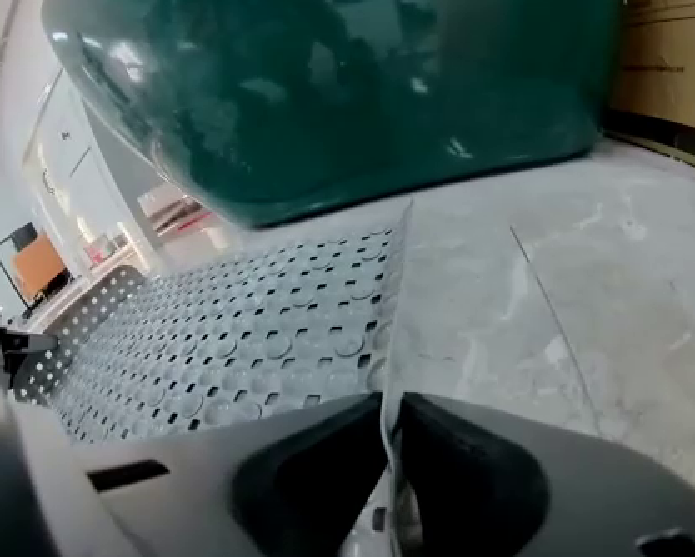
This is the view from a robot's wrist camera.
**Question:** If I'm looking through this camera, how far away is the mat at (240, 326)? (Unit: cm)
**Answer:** Approx. 22.4 centimetres.

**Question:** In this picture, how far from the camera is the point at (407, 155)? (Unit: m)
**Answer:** Approx. 0.330 metres.

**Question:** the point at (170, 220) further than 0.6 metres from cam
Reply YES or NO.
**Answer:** YES.

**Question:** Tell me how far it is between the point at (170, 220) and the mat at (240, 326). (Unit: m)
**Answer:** Approx. 1.518 metres.

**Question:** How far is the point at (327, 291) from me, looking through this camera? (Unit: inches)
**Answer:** Approx. 8.8 inches.

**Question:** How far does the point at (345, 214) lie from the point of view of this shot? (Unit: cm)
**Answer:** Approx. 39.0 centimetres.

